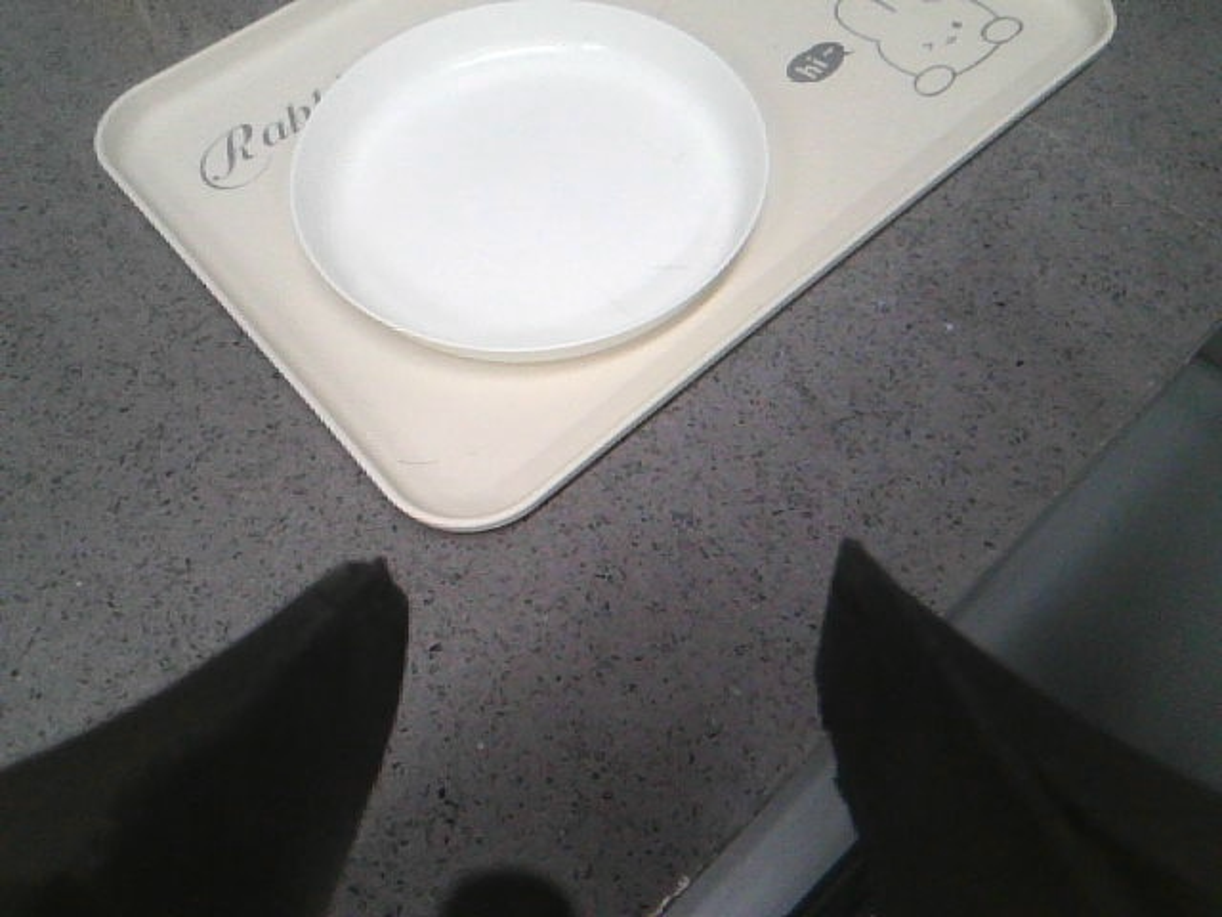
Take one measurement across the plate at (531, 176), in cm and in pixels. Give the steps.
True size ≈ 18.3 cm
Edges: (291, 180), (766, 180)
Size in pixels = 766 - 291 = 475 px
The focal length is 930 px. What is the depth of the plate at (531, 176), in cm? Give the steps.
Depth = focal length · true size / size in pixels = 930 · 18.3 / 475 = 35.8 cm
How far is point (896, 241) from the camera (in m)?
0.363
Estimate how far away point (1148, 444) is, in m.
0.317
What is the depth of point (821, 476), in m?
0.314
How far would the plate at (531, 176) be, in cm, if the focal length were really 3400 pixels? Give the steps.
Depth = focal length · true size / size in pixels = 3400 · 18.3 / 475 = 131.0 cm
